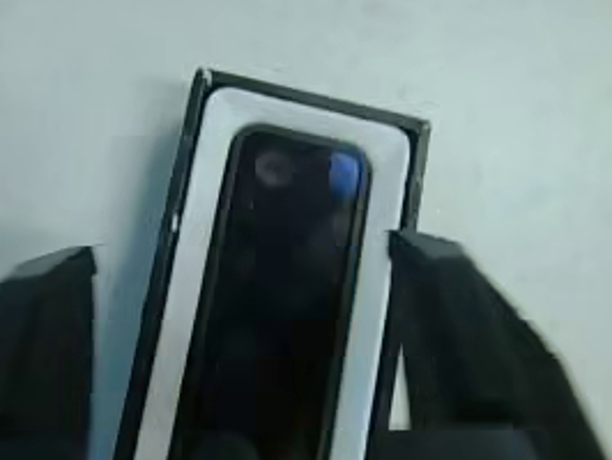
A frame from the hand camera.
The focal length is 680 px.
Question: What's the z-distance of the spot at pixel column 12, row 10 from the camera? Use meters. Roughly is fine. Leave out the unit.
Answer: 0.15

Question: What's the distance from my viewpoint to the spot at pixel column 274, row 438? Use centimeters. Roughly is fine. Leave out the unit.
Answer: 13

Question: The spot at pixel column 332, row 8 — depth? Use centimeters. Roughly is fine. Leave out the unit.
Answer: 17

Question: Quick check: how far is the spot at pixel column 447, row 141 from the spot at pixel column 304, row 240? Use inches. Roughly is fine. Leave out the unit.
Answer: 2

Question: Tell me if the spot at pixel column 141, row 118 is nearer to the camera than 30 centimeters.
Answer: Yes

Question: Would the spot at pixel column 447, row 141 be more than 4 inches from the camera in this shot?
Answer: Yes

